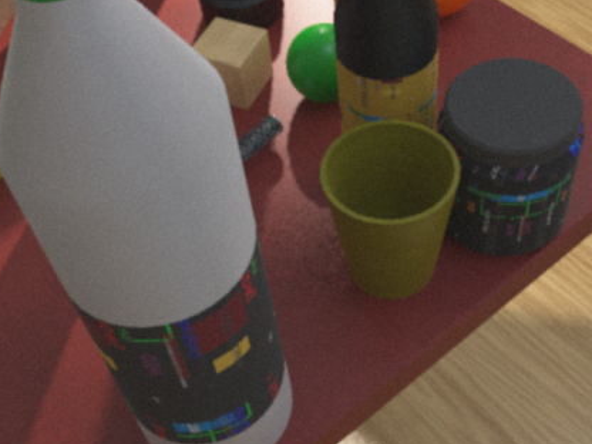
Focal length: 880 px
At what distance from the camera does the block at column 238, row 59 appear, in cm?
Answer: 63.1
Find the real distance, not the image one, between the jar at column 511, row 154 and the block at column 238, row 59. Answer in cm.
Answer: 23.3
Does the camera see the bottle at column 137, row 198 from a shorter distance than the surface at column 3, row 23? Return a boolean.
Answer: True
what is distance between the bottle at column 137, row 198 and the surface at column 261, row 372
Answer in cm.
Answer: 15.8
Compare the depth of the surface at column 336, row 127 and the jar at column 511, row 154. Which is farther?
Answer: surface at column 336, row 127
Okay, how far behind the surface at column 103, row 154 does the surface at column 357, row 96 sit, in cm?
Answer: 22.1
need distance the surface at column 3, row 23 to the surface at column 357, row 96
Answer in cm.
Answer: 37.4
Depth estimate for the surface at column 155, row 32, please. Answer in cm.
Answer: 30.2
